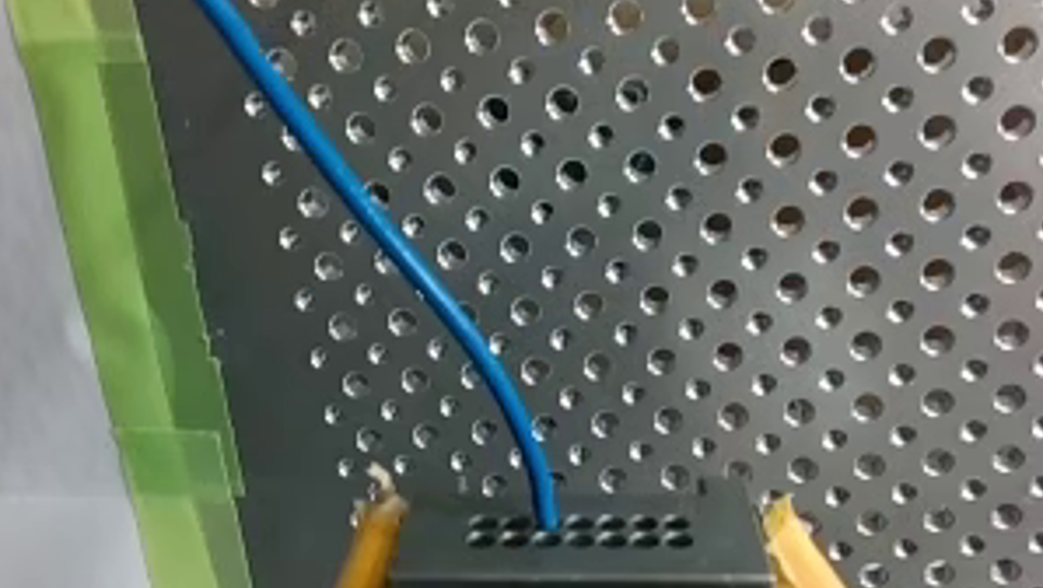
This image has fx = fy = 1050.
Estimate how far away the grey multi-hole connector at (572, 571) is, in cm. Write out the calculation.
Actual size ≈ 4.0 cm
Endpoints: (388, 580), (766, 562)
Size in pixels = √((766 − 388)² + (580 − 562)²) = 378 px
Depth = focal length × actual size ÷ size in pixels = 1050 × 4.0 ÷ 378 = 11.1 cm
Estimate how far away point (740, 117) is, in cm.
29.5
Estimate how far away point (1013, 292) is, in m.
0.300
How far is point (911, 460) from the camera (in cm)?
32.6
